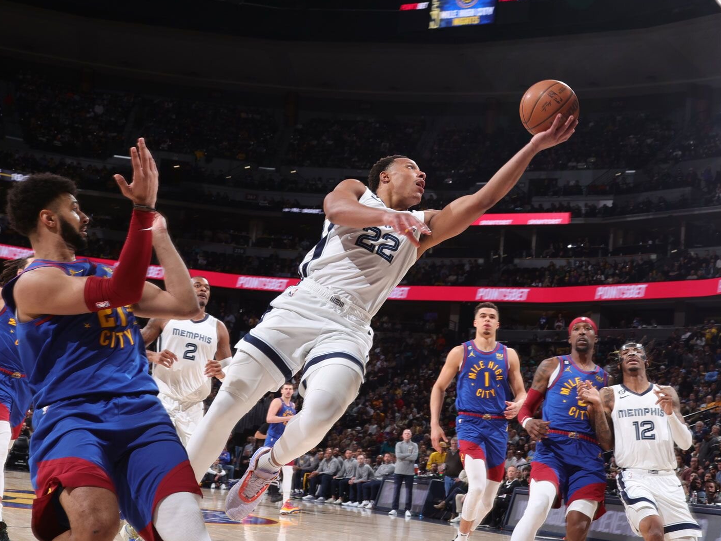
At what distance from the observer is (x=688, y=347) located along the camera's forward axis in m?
27.5

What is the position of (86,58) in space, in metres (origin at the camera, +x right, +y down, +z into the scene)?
(-12.80, -9.89, 40.43)

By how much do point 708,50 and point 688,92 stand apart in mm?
3206

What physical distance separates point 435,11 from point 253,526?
27.1 m

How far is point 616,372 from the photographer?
2623cm

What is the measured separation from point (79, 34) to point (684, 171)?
2666cm

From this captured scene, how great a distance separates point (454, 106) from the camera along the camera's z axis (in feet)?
135

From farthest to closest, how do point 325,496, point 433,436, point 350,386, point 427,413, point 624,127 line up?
point 624,127 > point 427,413 > point 325,496 > point 433,436 > point 350,386

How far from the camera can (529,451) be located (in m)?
20.4

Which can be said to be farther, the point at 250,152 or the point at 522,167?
the point at 250,152

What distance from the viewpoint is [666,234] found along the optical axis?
34.2m

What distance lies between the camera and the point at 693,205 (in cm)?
3223

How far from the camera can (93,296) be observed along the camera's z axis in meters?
3.41

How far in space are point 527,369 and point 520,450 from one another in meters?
9.91

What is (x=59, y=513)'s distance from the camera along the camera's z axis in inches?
130

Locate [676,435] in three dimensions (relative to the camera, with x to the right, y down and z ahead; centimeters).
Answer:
(272, 142, 732)

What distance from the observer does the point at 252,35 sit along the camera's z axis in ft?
121

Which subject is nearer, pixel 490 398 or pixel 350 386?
pixel 350 386

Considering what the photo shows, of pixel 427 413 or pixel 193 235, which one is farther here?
pixel 193 235

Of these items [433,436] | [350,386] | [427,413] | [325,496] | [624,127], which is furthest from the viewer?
[624,127]

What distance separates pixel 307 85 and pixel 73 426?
39171 millimetres

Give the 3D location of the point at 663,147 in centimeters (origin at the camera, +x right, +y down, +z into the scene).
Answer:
(1261, -511, 3545)

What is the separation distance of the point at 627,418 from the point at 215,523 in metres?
4.71
